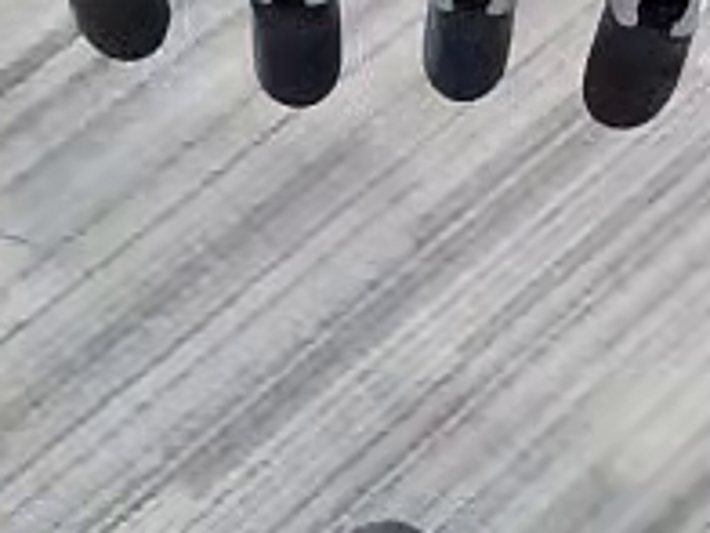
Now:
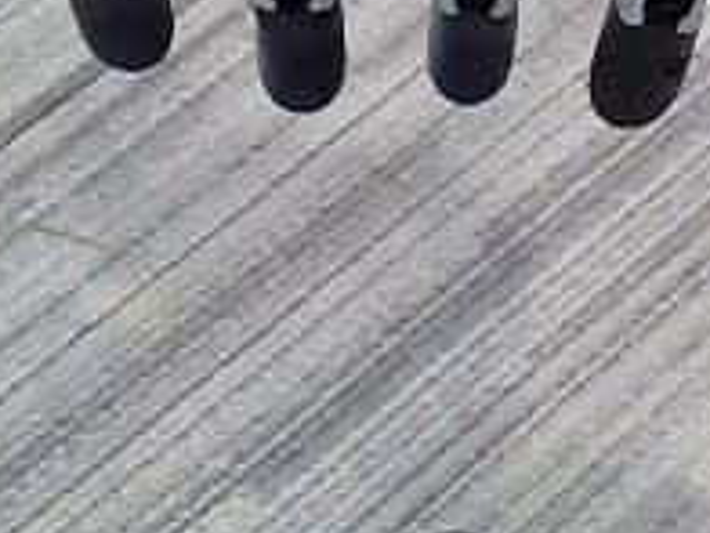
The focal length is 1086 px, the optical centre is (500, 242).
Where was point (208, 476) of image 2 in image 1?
[140, 473]
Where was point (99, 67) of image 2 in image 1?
[29, 65]
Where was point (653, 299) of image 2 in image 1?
[580, 293]
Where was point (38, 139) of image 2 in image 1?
out of view
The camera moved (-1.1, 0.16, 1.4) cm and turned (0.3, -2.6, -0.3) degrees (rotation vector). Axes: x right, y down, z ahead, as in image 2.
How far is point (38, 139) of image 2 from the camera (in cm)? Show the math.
Same point in image 1: out of view, so can't triangulate
Depth ≈ 61.4 cm
